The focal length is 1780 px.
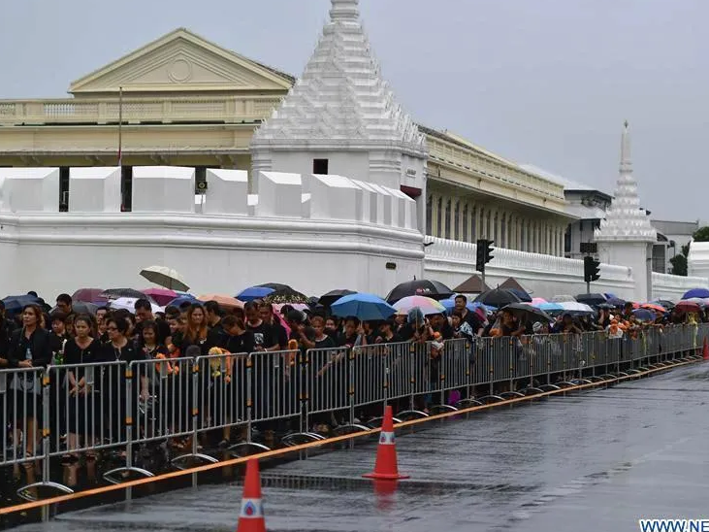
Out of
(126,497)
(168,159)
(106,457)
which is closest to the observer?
(126,497)

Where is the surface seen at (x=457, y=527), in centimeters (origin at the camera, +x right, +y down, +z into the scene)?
(69, 176, 1198)

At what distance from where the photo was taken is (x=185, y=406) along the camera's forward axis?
16.8 m

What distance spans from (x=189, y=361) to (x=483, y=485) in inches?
139

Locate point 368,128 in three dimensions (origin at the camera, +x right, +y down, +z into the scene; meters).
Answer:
(0.38, -3.83, 49.65)

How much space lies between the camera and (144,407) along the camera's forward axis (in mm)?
15966

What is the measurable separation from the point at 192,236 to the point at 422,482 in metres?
21.8

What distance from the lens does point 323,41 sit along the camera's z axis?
50360 millimetres

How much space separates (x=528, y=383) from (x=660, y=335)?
14203mm

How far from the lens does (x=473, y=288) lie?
45.3 m

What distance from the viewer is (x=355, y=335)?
2213 cm

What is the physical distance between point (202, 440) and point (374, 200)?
890 inches

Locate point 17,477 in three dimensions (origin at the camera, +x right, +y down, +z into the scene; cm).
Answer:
(-283, 178, 1497)

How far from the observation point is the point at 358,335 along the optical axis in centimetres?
2206

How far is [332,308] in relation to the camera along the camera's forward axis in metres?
25.7

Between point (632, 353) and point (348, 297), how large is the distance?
15.2 meters

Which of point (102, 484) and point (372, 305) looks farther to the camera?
point (372, 305)

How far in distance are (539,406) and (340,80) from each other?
25583mm

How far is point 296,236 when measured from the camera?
37.9 m

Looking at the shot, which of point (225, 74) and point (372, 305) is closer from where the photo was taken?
point (372, 305)

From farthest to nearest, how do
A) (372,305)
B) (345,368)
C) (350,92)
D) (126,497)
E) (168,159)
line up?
(168,159) → (350,92) → (372,305) → (345,368) → (126,497)

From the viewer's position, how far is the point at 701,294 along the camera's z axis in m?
65.6

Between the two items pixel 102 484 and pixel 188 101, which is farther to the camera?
pixel 188 101
